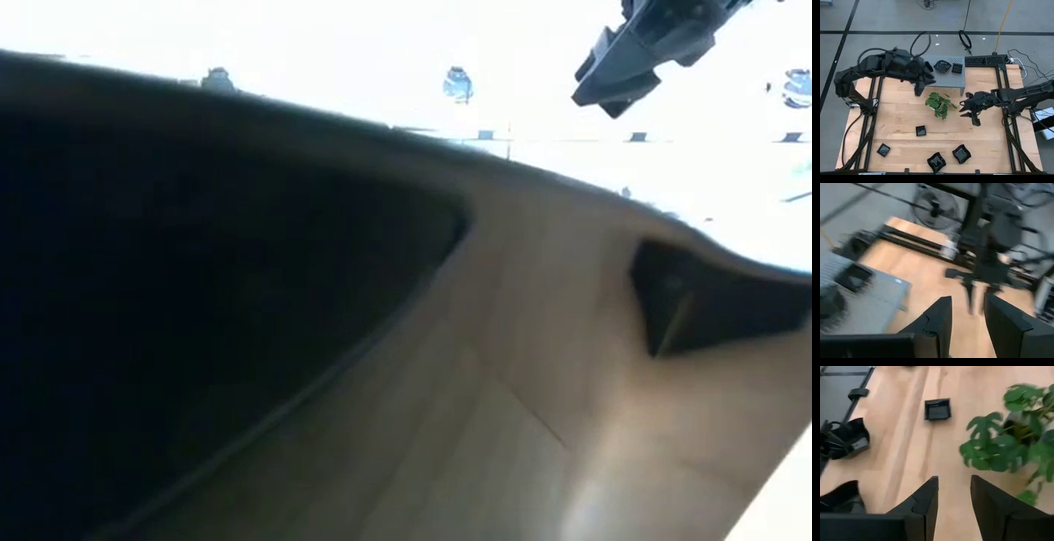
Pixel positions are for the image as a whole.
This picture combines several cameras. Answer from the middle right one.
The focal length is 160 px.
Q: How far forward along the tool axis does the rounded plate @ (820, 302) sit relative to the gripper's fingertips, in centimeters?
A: 17.5 centimeters
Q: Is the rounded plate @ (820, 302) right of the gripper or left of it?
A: Left
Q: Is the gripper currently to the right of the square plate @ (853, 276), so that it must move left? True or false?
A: True
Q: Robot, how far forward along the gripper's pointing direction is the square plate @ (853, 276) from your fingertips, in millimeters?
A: 254 millimeters
